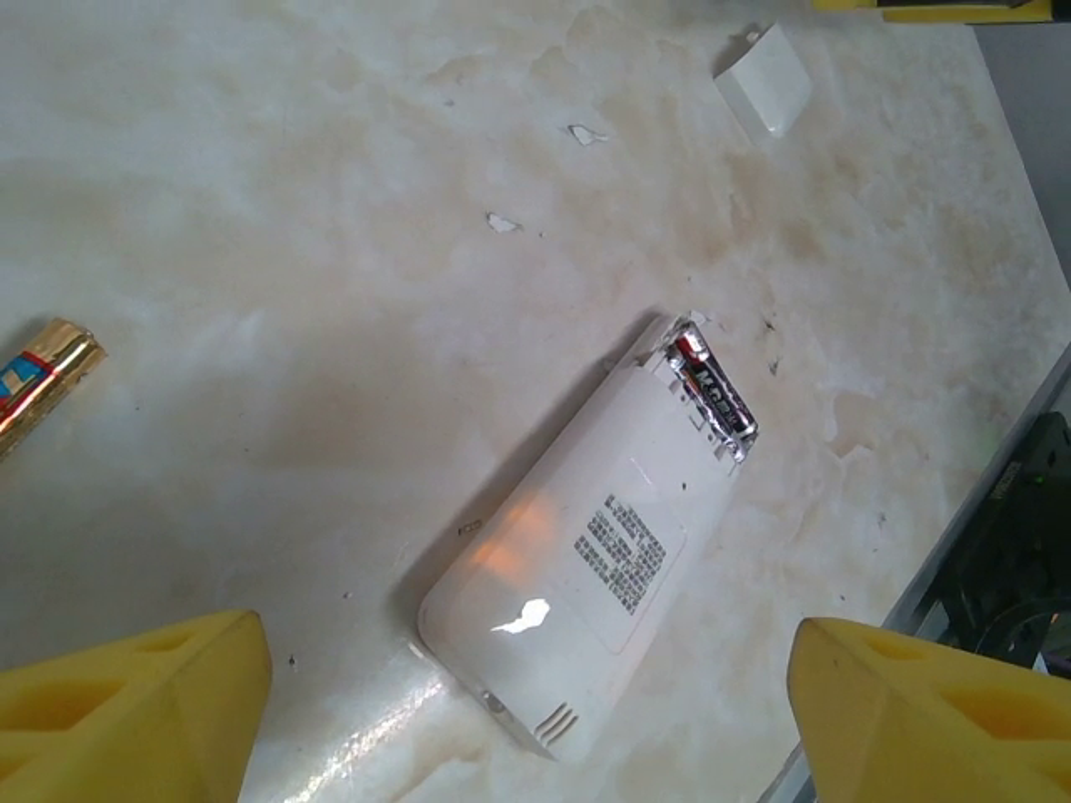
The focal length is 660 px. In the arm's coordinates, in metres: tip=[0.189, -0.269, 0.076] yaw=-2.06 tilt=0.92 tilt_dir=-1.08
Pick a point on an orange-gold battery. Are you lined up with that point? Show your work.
Orange-gold battery: at (37, 377)
Where the gripper would land, going straight down: (356, 624)
Error right in the image ≈ -0.064 m
Error up in the image ≈ 0.042 m
Image right, in the arm's axes = (cos(yaw), sin(yaw)) = (cos(-2.06), sin(-2.06)) = (-0.470, -0.883)
Image up, in the arm's axes = (-sin(yaw), cos(yaw)) = (0.883, -0.470)
Move = error right × image right + error up × image up = -0.064 × (-0.470, -0.883) + 0.042 × (0.883, -0.470) = (0.067, 0.037) m
New position = tip + move = (0.189, -0.269) + (0.067, 0.037) = (0.256, -0.232) m
Length of the move = √(0.067² + 0.037²) = 0.077 m
Lined up (within 0.02 m)? 0.077 ≥ 0.02, so no
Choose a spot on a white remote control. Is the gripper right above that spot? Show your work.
White remote control: at (584, 577)
Where the gripper would land, going straight down: (356, 624)
Error right in the image ≈ 0.050 m
Error up in the image ≈ 0.011 m
Image right, in the arm's axes = (cos(yaw), sin(yaw)) = (cos(-2.06), sin(-2.06)) = (-0.470, -0.883)
Image up, in the arm's axes = (-sin(yaw), cos(yaw)) = (0.883, -0.470)
Move = error right × image right + error up × image up = 0.050 × (-0.470, -0.883) + 0.011 × (0.883, -0.470) = (-0.014, -0.049) m
New position = tip + move = (0.189, -0.269) + (-0.014, -0.049) = (0.175, -0.318) m
Length of the move = √((-0.014)² + (-0.049)²) = 0.051 m
Lined up (within 0.02 m)? 0.051 ≥ 0.02, so no
